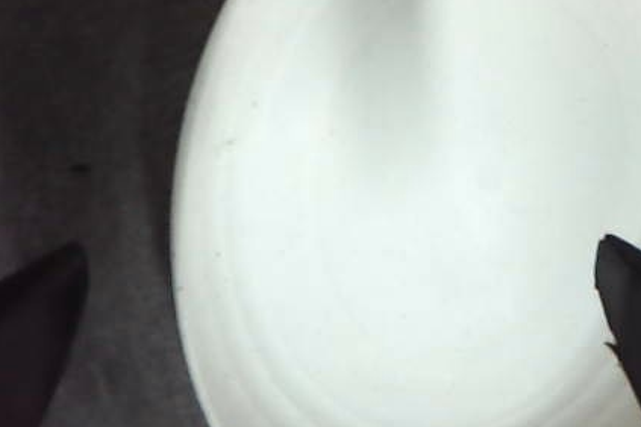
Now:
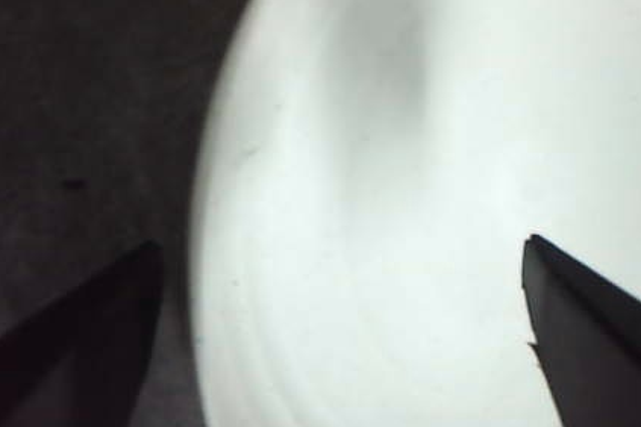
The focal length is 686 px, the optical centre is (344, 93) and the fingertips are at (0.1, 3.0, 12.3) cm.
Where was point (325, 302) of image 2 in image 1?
[298, 276]
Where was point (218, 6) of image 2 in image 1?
[201, 18]
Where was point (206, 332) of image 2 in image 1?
[191, 299]
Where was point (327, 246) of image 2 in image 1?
[299, 226]
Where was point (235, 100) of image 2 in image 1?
[216, 96]
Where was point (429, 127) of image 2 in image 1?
[397, 122]
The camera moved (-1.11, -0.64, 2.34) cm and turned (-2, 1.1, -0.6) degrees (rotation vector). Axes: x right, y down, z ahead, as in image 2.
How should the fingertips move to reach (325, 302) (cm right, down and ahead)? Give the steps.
In image 1: (298, 276)
Lens distortion: small
With the camera's turn undone = (298, 276) rotated by (2, -1.1, 0.6) degrees = (283, 250)
Shift in y = 250 - 302 = -52 px
Pixels from centre = 250 - 93 = 157 px
Depth = (focal length × move down - pixels from centre × move ahead) / shift = (686 × (-0.64) - 157 × 2.34) / (-52) = (-439.04 - 367.38) / (-52) = -806.42 / (-52) = 15.5 cm
Right of the camera = (x - centre x) × depth / focal length = (325 - 344) × 15.5 / 686 = -0.4 cm
Down from the camera = (y - centre y) × depth / focal length = (302 - 93) × 15.5 / 686 = 4.7 cm
Offset = (right, down, depth) - fingertips = (-0.4, 4.7, 15.5) - (0.1, 3.0, 12.3) = (-0.5, 1.7, 3.2) cm
Between the fingers? no
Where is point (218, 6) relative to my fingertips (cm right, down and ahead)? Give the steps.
In image 1: (201, 18)
Lens distortion: small
With the camera's turn undone = (201, 18) rotated by (2, -1.1, 0.6) degrees = (187, -8)
Shift in x = 187 - 218 = -31 px
Pixels from centre = 187 - 344 = -157 px
Depth = (focal length × move right - pixels from centre × move ahead) / shift = (686 × (-1.11) - (-157) × 2.34) / (-31) = (-761.46 - (-367.38)) / (-31) = -394.08 / (-31) = 12.7 cm
Right of the camera = (x - centre x) × depth / focal length = (218 - 344) × 12.7 / 686 = -2.3 cm
Down from the camera = (y - centre y) × depth / focal length = (6 - 93) × 12.7 / 686 = -1.6 cm
Offset = (right, down, depth) - fingertips = (-2.3, -1.6, 12.7) - (0.1, 3.0, 12.3) = (-2.4, -4.6, 0.4) cm
Between the fingers? no
